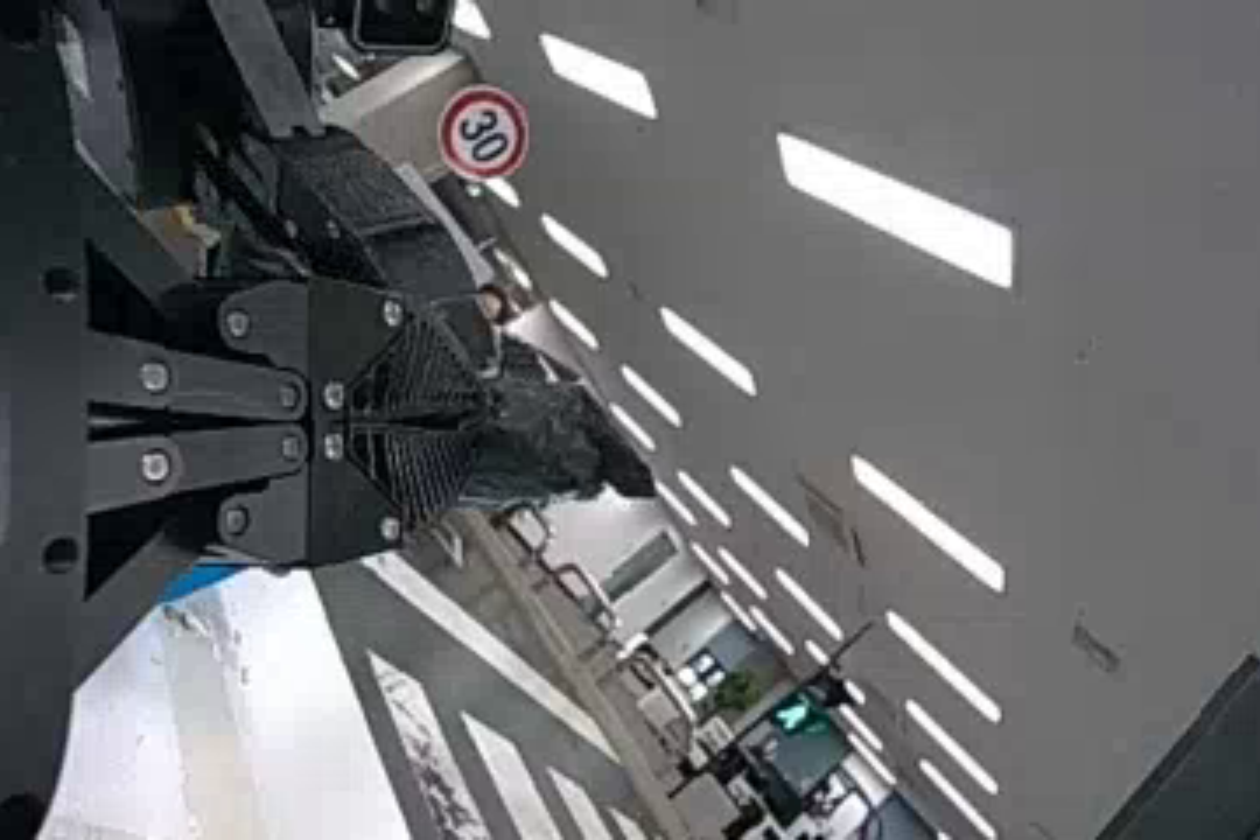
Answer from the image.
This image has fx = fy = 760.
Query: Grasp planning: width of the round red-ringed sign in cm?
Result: 43
